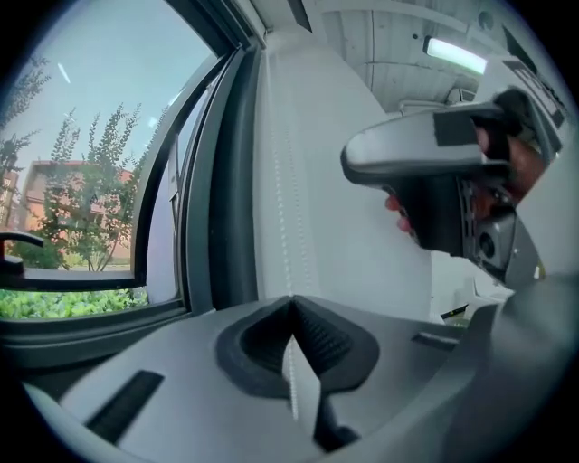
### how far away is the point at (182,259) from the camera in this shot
13.1 centimetres

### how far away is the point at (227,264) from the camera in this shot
16.5 centimetres

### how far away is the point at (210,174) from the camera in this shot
16.8 centimetres

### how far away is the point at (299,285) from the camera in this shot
16.9 centimetres

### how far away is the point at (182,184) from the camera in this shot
15.1 centimetres

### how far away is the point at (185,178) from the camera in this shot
14.8 centimetres

